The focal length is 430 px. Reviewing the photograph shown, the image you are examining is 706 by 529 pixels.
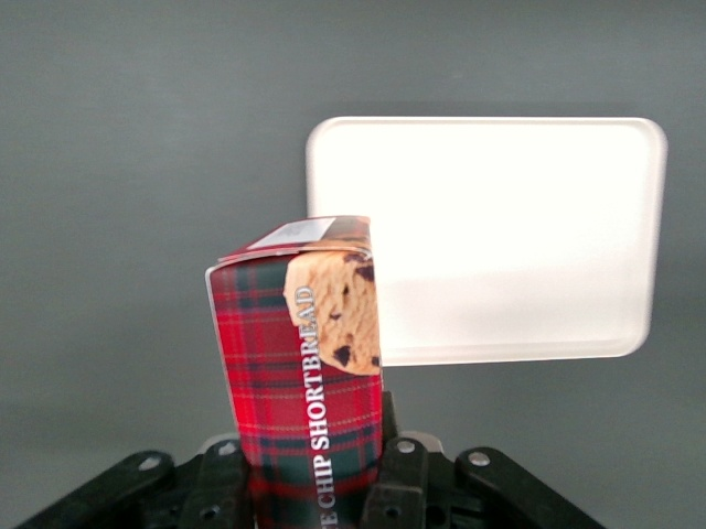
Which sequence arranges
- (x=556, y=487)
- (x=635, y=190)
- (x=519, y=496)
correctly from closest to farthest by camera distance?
1. (x=519, y=496)
2. (x=635, y=190)
3. (x=556, y=487)

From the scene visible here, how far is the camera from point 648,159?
46.3 cm

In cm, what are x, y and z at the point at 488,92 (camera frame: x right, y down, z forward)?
(13.8, -18.7, 44.7)

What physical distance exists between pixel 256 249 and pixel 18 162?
472 millimetres

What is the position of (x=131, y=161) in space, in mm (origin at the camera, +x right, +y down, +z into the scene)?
(-231, -112, 439)

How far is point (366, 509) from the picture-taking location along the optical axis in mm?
85

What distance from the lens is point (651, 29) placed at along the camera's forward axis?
0.444 m

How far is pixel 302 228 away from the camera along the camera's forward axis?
139mm

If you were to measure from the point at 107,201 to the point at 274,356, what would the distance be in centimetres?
43.2

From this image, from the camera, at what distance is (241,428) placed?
0.105 m

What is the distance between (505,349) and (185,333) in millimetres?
360

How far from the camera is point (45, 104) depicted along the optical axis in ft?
1.398

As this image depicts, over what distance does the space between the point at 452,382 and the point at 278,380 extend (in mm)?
430

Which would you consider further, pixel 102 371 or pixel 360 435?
pixel 102 371

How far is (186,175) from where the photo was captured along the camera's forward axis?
1.456 ft

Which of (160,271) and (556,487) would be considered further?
(556,487)

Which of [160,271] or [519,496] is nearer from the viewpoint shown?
[519,496]

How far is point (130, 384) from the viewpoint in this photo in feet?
1.556

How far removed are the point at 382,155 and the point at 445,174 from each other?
2.76 inches

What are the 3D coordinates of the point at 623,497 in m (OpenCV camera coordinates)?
(0.330, 0.281, 0.525)

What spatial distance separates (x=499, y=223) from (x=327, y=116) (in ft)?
0.711

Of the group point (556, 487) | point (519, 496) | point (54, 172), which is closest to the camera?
point (519, 496)

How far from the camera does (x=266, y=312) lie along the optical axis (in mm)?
94
